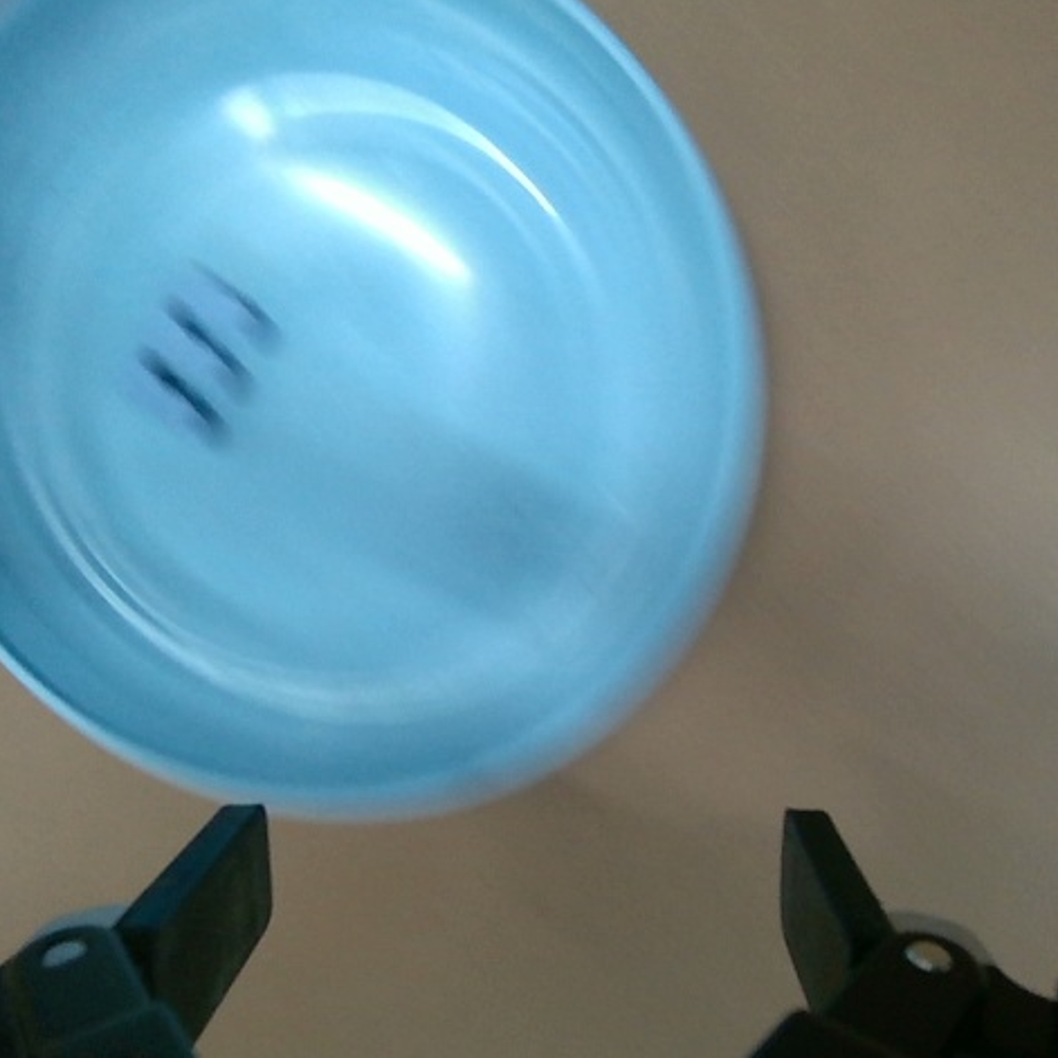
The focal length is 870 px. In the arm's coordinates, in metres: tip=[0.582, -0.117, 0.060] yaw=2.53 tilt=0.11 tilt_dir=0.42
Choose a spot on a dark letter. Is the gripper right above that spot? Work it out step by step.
Dark letter: pixel (203, 353)
Spot straight below the gripper: (547, 750)
Offset right in the image ≈ -0.080 m
Offset up in the image ≈ 0.097 m
Image right, in the arm's axes = (cos(yaw), sin(yaw)) = (cos(2.53), sin(2.53)) = (-0.819, 0.574)
Image up, in the arm's axes = (-sin(yaw), cos(yaw)) = (-0.574, -0.819)
Move = offset right × image right + offset up × image up = -0.080 × (-0.819, 0.574) + 0.097 × (-0.574, -0.819) = (0.010, -0.125) m
Target = tip + move = (0.582, -0.117) + (0.010, -0.125) = (0.592, -0.242) m
Distance to move = √(0.010² + (-0.125)²) = 0.125 m
Lined up (within 0.02 m)? 0.125 ≥ 0.02, so no
